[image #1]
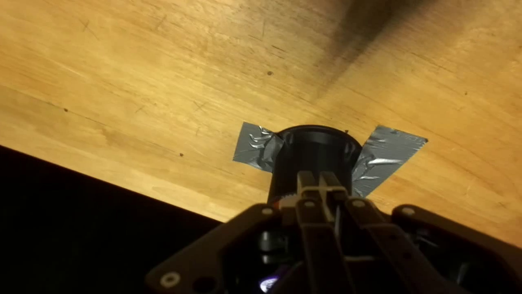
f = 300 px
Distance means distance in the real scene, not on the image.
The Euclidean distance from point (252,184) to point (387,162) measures 16.6 cm.
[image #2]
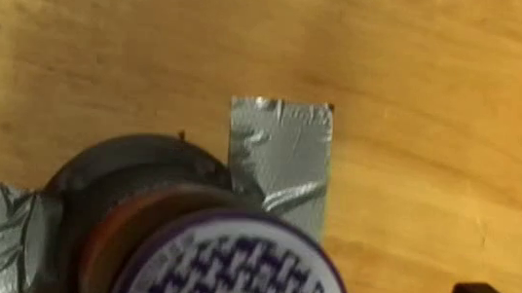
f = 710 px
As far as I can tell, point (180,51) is 31.7 cm from the camera.
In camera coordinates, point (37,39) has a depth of 29.6 cm.
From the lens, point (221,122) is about 32.4 cm away.
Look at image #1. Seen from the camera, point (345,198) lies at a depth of 13.6 cm.
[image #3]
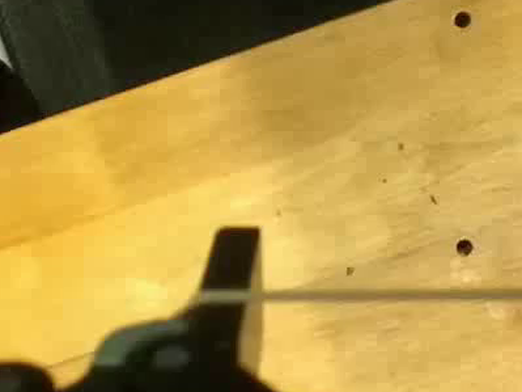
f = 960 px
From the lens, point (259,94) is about 56.4 cm away.
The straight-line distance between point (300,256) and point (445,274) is 8.7 cm.
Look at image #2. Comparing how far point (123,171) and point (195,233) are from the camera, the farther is point (123,171).
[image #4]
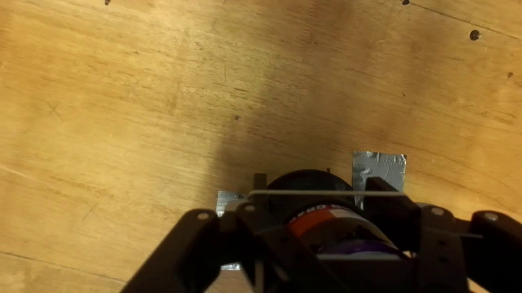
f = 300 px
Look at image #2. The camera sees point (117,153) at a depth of 30.6 cm.
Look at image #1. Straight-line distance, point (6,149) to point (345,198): 55.9 cm.
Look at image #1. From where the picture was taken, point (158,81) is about 27.2 cm away.
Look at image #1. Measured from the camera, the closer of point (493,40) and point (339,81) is point (493,40).
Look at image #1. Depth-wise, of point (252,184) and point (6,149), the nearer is point (252,184).
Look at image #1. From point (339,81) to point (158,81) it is 15.9 cm.
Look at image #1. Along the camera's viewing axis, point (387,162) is 30.4 cm out.
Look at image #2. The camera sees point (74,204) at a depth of 29.6 cm.
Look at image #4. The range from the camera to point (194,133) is 25.7 cm.
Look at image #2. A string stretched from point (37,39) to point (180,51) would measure 6.2 cm.
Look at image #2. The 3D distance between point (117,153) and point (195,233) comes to 13.6 cm.
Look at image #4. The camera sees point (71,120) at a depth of 25.1 cm.
